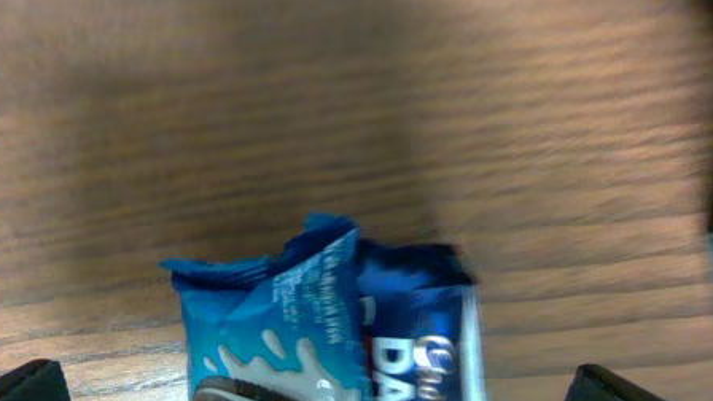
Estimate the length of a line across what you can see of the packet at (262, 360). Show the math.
Real size ≈ 3.9 cm
Endpoints: (189, 366), (362, 353)
Size in pixels = √((362 − 189)² + (366 − 353)²) = 173 px
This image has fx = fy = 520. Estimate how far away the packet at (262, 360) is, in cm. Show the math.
Depth = focal length × real size / size in pixels = 520 × 3.9 / 173 = 11.7 cm
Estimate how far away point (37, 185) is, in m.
0.149
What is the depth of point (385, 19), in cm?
16.1
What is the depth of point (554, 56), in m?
0.165
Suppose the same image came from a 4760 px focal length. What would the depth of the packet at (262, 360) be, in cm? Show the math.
Depth = focal length × real size / size in pixels = 4760 × 3.9 / 173 = 107.3 cm
